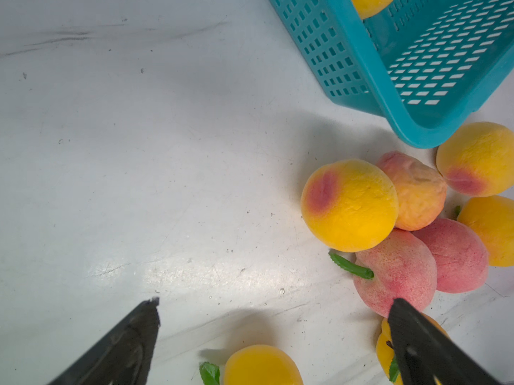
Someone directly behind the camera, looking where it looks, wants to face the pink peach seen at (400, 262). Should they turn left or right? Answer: right
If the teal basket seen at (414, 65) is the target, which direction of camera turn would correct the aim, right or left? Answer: right
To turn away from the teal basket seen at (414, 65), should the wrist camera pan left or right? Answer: left
